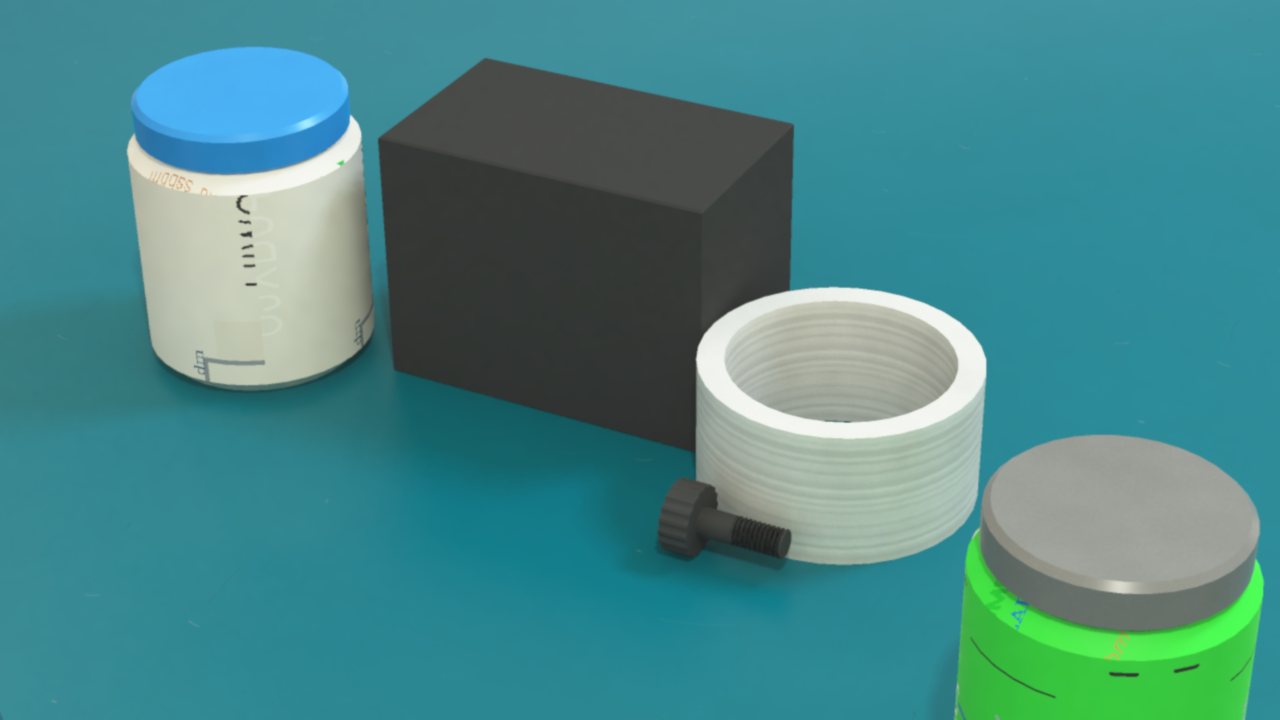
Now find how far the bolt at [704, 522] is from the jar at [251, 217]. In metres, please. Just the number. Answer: 0.190
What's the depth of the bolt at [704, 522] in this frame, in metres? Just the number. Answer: 0.812
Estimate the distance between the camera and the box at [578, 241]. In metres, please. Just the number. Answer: 0.852
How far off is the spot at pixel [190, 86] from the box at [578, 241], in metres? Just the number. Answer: 0.151
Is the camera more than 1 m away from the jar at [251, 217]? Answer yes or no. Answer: no
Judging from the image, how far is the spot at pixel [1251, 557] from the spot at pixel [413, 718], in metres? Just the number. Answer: 0.255
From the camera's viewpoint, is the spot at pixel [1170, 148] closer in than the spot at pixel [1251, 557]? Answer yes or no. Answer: no
